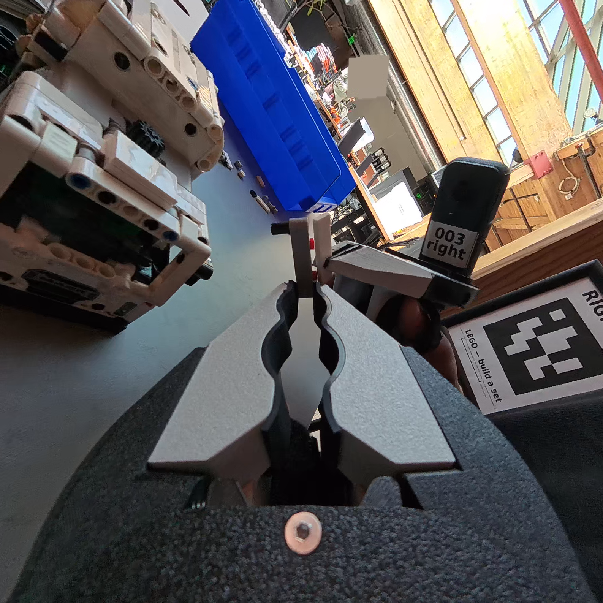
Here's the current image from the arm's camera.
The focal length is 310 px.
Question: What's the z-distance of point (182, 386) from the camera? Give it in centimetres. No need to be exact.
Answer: 8 centimetres

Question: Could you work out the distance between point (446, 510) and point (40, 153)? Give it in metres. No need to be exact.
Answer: 0.13 metres

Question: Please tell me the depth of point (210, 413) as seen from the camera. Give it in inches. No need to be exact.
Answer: 3 inches

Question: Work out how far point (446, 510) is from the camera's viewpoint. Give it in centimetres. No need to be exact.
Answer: 5 centimetres

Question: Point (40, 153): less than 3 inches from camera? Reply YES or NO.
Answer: NO

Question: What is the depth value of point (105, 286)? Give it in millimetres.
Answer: 128 millimetres

